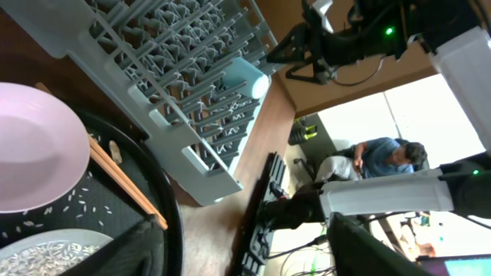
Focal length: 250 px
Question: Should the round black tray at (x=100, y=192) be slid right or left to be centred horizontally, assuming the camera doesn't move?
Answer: right

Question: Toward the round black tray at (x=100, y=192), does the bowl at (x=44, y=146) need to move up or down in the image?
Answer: down

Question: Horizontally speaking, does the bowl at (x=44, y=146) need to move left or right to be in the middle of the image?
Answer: right

